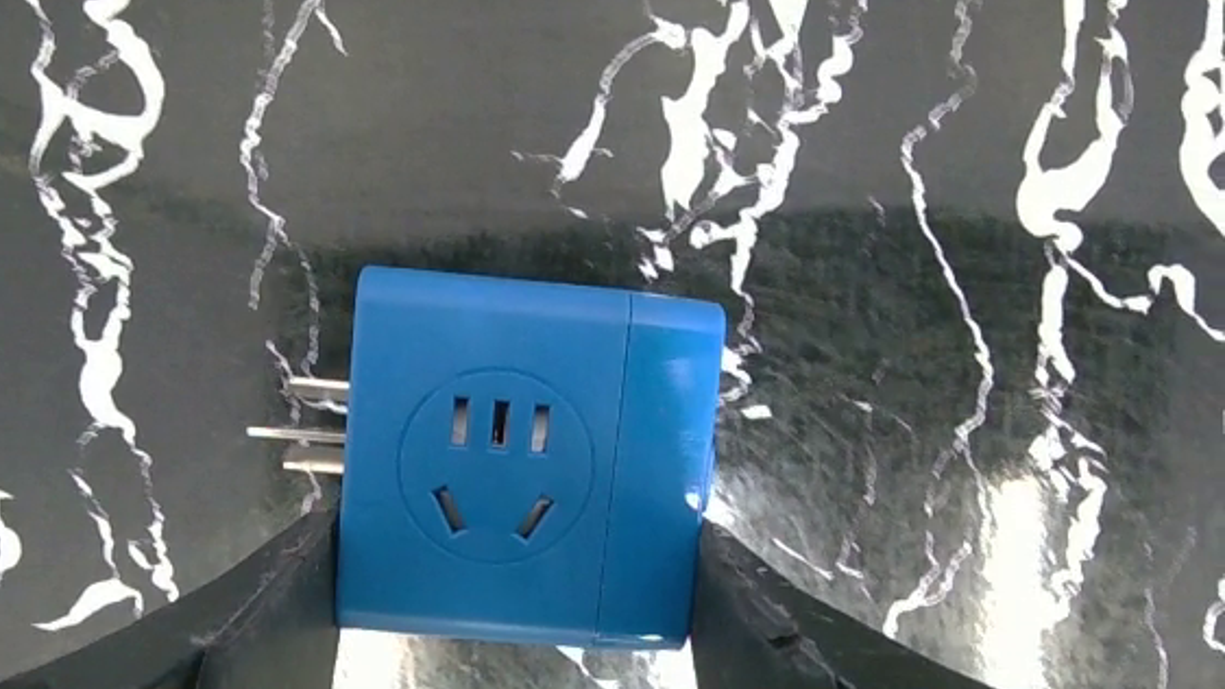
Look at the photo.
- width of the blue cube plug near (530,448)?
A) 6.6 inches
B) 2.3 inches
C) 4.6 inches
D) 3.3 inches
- B) 2.3 inches
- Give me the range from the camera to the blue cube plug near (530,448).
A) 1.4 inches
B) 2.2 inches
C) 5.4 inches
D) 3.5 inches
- C) 5.4 inches
